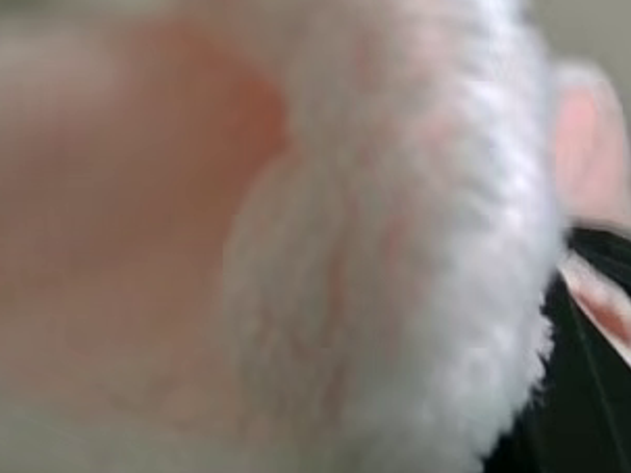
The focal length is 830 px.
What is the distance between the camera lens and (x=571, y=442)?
61mm

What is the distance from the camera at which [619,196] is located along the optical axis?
0.38 m

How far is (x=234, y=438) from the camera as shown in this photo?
0.06 metres

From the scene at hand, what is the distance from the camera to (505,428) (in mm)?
62

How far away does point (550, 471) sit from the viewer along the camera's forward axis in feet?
0.19

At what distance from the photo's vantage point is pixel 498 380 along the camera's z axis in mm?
61

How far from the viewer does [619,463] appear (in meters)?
0.06

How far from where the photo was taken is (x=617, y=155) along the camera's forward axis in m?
0.39

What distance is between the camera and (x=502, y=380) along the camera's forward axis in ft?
0.20
